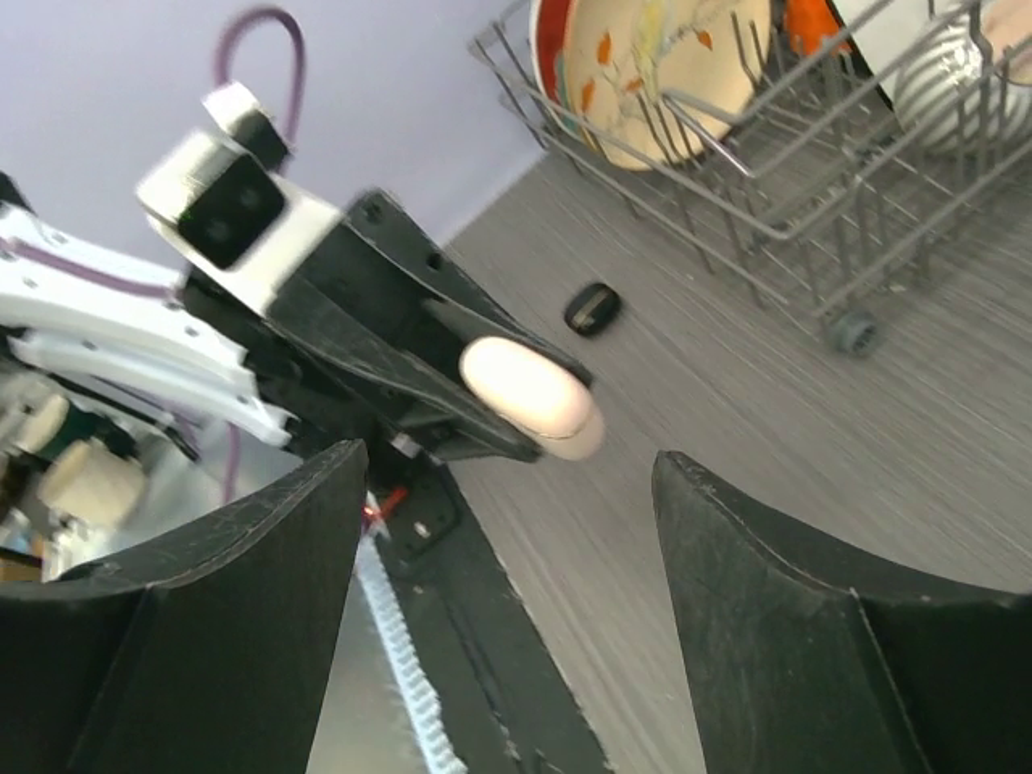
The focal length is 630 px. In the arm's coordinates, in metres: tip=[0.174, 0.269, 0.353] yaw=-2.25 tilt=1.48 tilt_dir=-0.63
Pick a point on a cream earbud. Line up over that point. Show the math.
Cream earbud: at (521, 386)
Going straight down, the gripper lands at: (774, 680)
Gap right in the picture: about -0.016 m
Gap up in the picture: about 0.049 m
Picture right, in the arm's axes = (cos(yaw), sin(yaw)) = (cos(-2.25), sin(-2.25)) = (-0.628, -0.778)
Picture up, in the arm's axes = (-sin(yaw), cos(yaw)) = (0.778, -0.628)
Move = gap right * picture right + gap up * picture up = -0.016 * (-0.628, -0.778) + 0.049 * (0.778, -0.628) = (0.048, -0.018) m
New position = tip + move = (0.174, 0.269) + (0.048, -0.018) = (0.222, 0.251) m
Distance to move = sqrt(0.048^2 + (-0.018)^2) = 0.051 m
Lined up already (within 0.02 m)? 0.051 >= 0.02, so no
